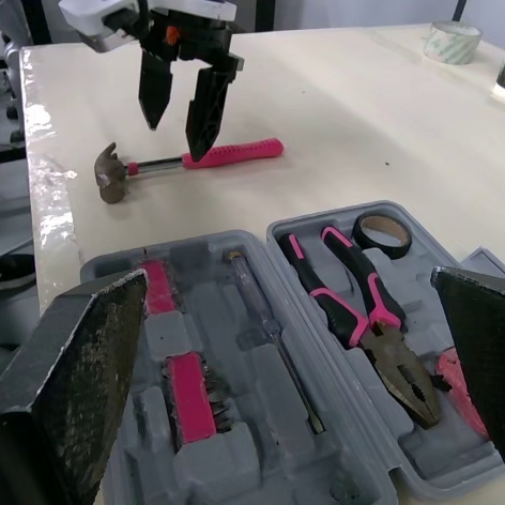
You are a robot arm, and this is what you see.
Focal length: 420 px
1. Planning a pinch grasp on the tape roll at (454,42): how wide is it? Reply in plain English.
The span of the tape roll at (454,42) from edge to edge is 7.5 centimeters.
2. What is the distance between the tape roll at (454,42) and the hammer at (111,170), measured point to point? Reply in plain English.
The distance separating the tape roll at (454,42) and the hammer at (111,170) is roughly 58.2 centimeters.
